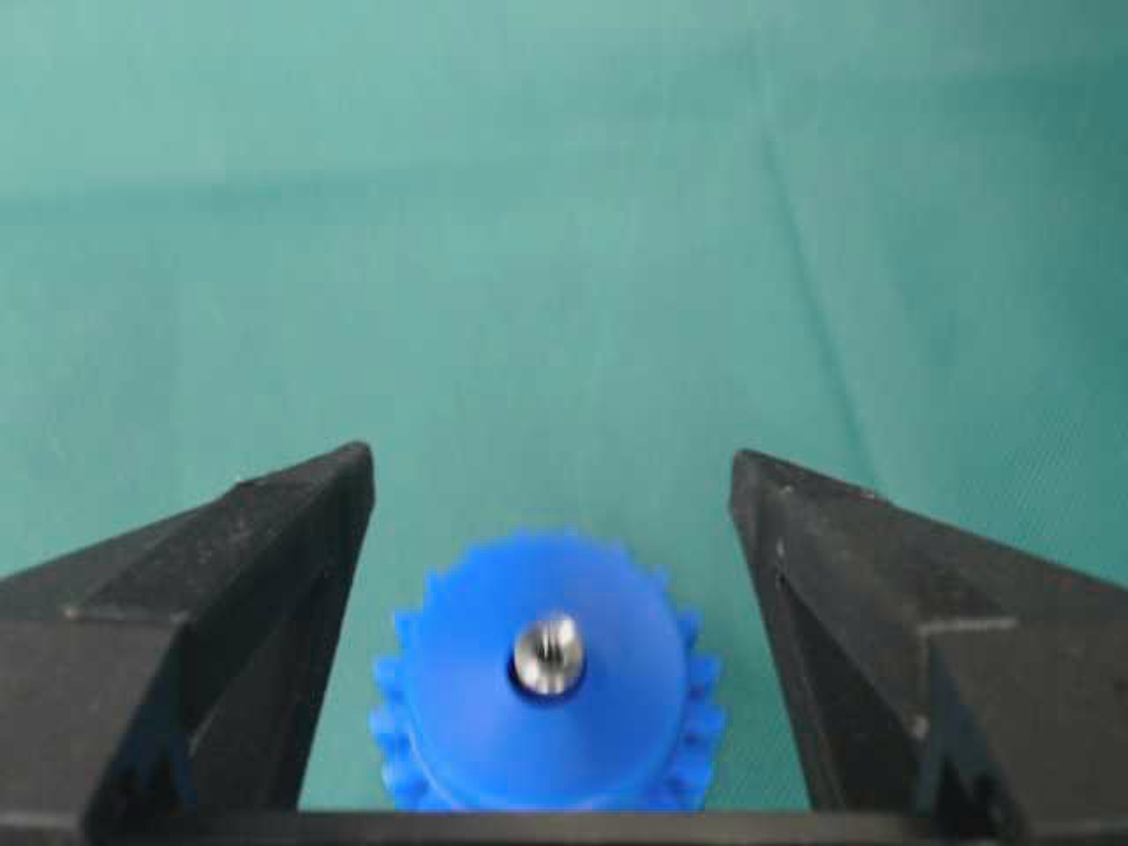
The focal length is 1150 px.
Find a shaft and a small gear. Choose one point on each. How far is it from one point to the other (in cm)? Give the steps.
Shaft: pixel (549, 654), depth ≈ 19.4 cm
Small gear: pixel (549, 704), depth ≈ 19.3 cm
Difference in the image plane ≈ 0.8 cm
Depth difference = 19.4 - 19.3 = 0.1 cm
Straight-line distance = √(difference in the image plane² + depth difference²) = √(0.8² + 0.1²) = 0.8 cm
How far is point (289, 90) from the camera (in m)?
0.321
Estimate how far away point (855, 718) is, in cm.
12.0
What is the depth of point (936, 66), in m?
0.323
